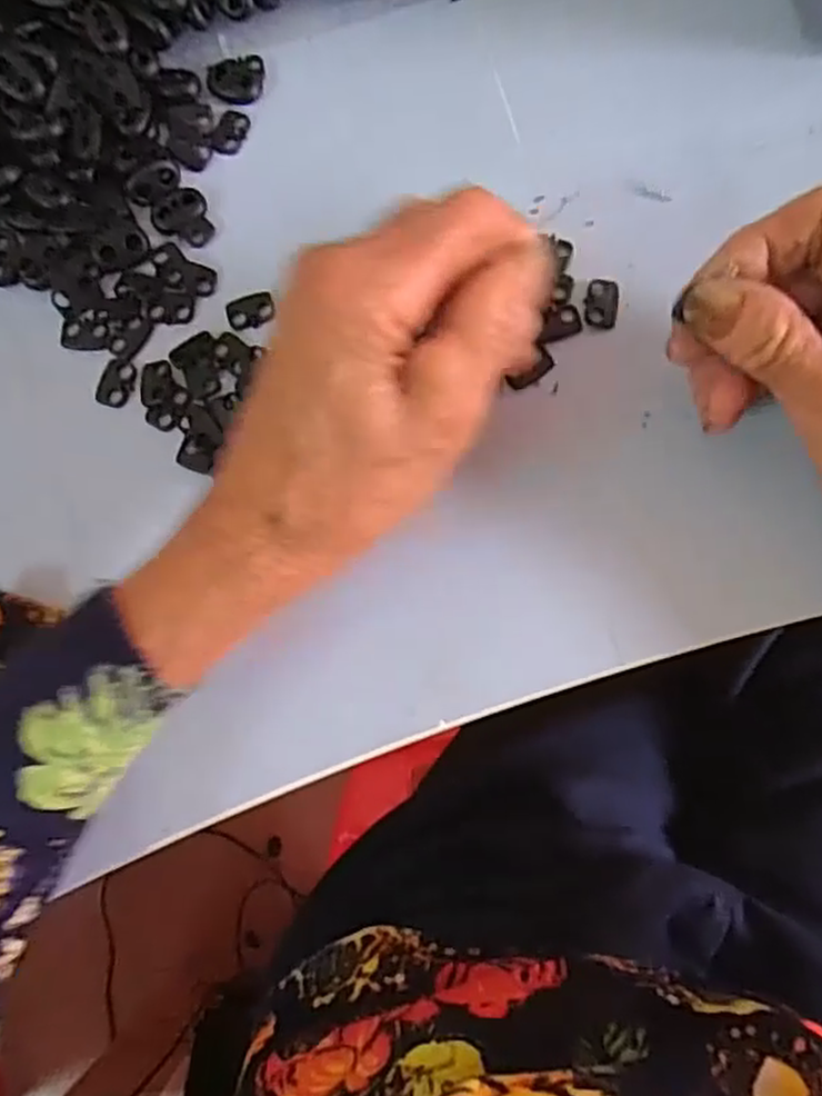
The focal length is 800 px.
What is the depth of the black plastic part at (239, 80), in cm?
31.8
